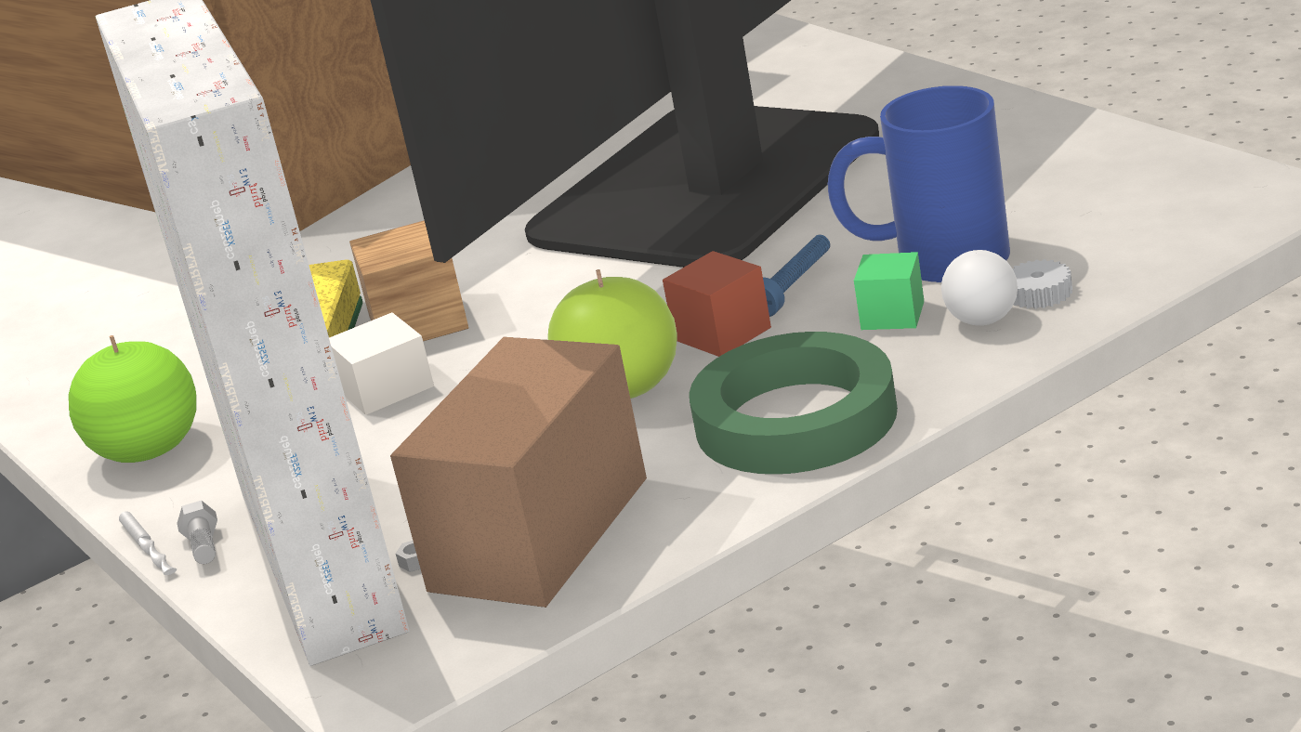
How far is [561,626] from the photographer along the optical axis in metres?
1.097

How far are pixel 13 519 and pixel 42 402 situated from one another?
1.375 metres

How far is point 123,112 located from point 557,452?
0.644m

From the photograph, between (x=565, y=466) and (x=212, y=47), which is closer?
(x=212, y=47)

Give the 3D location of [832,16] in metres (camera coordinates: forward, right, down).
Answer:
(3.999, 0.322, -0.620)

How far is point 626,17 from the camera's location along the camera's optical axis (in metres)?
1.411

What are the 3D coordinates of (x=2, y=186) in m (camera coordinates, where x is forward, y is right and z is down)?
(1.753, -0.504, -0.140)

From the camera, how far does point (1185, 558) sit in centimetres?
239.7

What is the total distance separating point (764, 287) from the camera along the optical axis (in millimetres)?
1315

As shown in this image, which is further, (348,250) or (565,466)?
(348,250)

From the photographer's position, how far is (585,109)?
4.552 feet

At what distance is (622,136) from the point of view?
1624 millimetres

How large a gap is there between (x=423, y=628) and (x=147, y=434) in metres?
0.259

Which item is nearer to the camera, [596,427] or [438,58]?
[596,427]

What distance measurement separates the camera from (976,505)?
255.5 cm

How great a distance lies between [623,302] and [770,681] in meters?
1.154

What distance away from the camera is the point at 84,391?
4.216 ft

